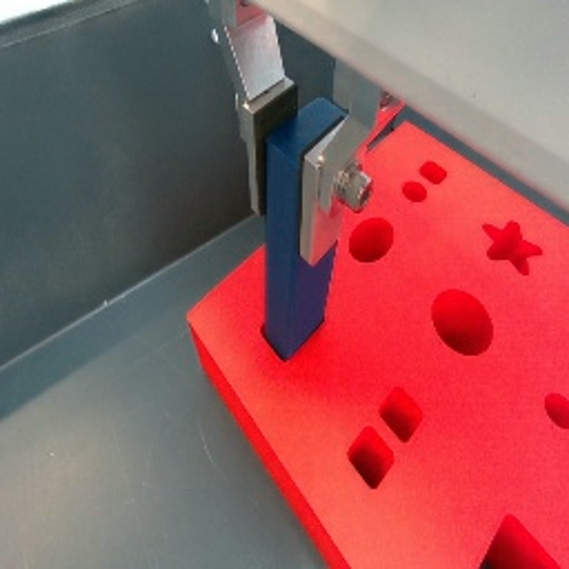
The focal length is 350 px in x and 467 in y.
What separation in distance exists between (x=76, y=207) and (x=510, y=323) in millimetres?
289

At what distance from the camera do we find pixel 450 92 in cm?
6.9

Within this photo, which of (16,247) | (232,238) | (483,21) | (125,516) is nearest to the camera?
(483,21)

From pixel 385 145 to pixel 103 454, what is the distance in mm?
273

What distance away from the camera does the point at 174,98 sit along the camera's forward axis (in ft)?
0.83

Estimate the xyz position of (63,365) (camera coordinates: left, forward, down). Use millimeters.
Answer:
(159, 254, 45)

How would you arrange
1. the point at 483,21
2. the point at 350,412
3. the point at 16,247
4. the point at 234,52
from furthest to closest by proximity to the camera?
the point at 16,247 → the point at 350,412 → the point at 234,52 → the point at 483,21

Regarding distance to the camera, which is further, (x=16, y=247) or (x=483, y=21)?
(x=16, y=247)

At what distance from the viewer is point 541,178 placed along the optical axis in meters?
0.06

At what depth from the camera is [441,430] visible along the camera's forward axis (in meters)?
0.18

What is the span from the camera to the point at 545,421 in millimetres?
177

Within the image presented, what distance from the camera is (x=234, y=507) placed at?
0.681 feet

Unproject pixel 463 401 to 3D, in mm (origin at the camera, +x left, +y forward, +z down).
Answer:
(-99, 183, 47)

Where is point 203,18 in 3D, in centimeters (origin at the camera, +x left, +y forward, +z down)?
(5.3, 24.3, -14.1)

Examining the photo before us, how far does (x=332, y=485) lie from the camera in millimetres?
165

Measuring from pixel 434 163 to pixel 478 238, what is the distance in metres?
0.07

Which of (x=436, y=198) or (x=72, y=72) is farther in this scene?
(x=436, y=198)

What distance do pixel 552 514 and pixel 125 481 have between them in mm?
229

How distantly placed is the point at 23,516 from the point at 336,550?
18.8cm

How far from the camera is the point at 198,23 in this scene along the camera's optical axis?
0.24m

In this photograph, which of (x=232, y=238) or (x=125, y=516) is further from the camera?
(x=232, y=238)

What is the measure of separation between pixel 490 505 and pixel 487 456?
0.02m

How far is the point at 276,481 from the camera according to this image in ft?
0.68
